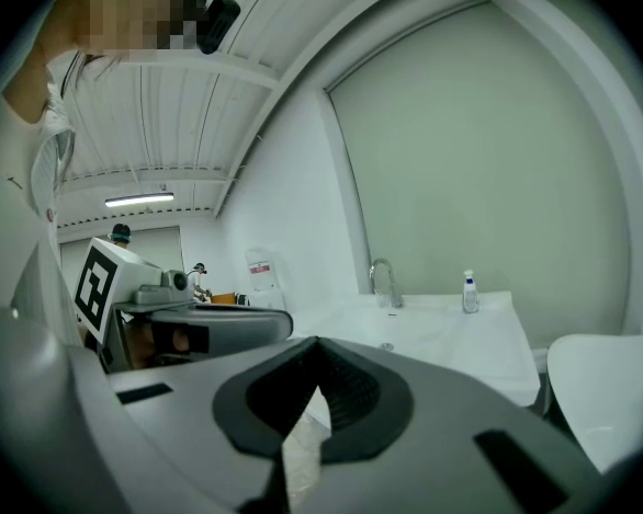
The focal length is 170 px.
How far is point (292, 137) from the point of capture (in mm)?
1234

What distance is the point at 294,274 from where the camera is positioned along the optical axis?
145.2 centimetres

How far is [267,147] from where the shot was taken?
5.138 feet

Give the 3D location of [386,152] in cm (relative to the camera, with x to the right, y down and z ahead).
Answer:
(38.3, -61.9, 84.8)

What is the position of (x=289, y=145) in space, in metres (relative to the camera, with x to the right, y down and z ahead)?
(-0.285, -0.976, 1.276)

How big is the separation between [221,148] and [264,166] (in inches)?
34.33

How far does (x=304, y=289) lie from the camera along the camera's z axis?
1.368m

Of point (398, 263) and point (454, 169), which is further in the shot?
point (398, 263)

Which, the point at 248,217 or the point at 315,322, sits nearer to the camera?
the point at 315,322

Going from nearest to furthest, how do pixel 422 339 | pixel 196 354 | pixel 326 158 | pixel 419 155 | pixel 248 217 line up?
1. pixel 196 354
2. pixel 422 339
3. pixel 419 155
4. pixel 326 158
5. pixel 248 217

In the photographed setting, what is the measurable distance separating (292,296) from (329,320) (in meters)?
0.795

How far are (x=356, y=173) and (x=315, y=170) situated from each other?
28.3cm

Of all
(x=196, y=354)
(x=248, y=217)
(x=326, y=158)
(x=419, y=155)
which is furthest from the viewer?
(x=248, y=217)

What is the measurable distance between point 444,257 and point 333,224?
667mm

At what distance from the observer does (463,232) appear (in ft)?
2.064

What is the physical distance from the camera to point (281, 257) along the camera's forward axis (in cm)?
158.0

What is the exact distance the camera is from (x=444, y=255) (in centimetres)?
70.8

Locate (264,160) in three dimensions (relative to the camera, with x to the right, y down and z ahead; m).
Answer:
(-0.622, -1.060, 1.625)

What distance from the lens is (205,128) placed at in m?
1.395

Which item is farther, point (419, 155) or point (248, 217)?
point (248, 217)

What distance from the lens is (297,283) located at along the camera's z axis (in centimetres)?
143.1

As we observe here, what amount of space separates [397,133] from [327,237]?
77.5 cm

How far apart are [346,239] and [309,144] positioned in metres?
0.776
